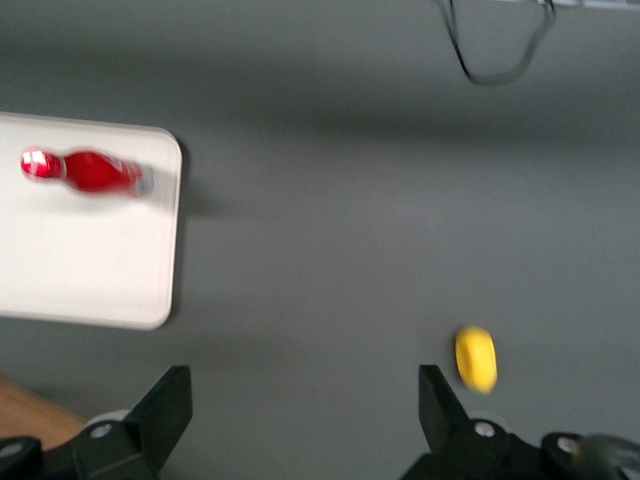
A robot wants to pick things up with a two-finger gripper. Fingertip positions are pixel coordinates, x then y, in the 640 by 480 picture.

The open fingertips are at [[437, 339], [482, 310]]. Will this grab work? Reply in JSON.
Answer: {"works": false, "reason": "slips"}

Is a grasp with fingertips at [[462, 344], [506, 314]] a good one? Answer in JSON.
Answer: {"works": false, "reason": "finger_hits_object"}

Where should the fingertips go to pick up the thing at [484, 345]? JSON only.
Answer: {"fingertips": [[450, 368], [495, 339]]}

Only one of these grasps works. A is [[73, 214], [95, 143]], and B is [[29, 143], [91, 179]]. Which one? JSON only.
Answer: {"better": "B", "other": "slips"}

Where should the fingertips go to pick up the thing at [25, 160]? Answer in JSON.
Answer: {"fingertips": [[66, 195], [73, 146]]}

